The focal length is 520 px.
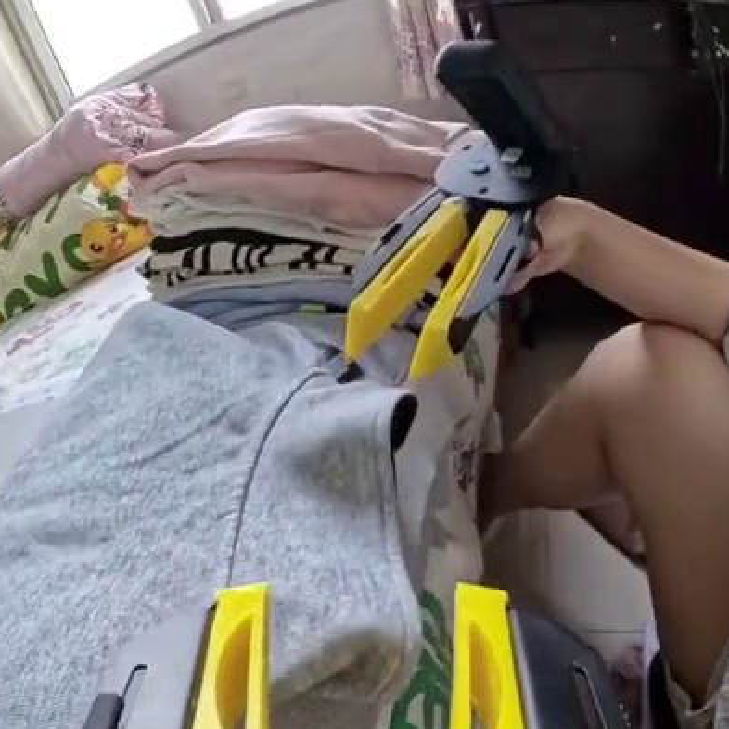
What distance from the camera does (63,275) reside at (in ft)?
8.012

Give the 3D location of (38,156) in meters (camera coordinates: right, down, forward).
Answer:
(-1.683, -1.278, 2.539)

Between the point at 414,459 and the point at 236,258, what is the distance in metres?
0.611

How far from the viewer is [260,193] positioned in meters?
1.009

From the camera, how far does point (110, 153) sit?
253.9 cm

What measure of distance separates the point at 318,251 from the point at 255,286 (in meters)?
0.136

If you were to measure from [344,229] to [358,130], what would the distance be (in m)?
0.185

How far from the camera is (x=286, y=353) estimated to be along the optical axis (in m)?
0.700

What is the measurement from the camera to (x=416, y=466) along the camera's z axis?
1.960 feet

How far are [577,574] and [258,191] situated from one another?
47.87 inches

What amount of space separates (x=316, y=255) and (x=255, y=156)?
0.231 metres

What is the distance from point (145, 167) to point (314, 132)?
384mm

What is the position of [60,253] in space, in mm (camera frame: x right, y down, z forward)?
(-1459, -659, 2416)

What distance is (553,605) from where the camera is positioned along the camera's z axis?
1221mm

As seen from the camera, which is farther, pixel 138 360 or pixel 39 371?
pixel 39 371

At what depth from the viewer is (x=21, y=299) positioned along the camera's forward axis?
2.538 metres

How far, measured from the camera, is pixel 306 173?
978 millimetres

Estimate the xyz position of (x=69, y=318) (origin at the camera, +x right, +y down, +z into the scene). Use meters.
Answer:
(-1.035, -0.236, 1.760)

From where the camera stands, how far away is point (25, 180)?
2.589m
